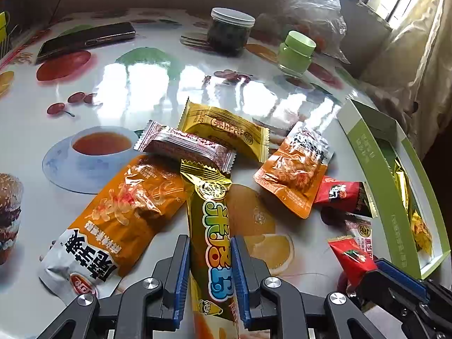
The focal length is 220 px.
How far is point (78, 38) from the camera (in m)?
0.234
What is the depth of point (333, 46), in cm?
35.8
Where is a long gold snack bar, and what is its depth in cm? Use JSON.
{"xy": [210, 194], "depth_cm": 12.3}
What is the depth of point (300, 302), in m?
0.064
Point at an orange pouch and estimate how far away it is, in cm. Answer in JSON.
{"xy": [294, 168], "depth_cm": 17.7}
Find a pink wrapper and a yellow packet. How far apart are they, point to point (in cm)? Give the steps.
Pink wrapper: pixel (189, 144), depth ≈ 15.3 cm
Yellow packet: pixel (228, 126), depth ≈ 17.0 cm
Offset across the image ≈ 3.5 cm
Depth offset = 17.0 − 15.3 = 1.7 cm
Distance = √(offset across the image² + depth offset²) = √(3.5² + 1.7²) = 3.9 cm
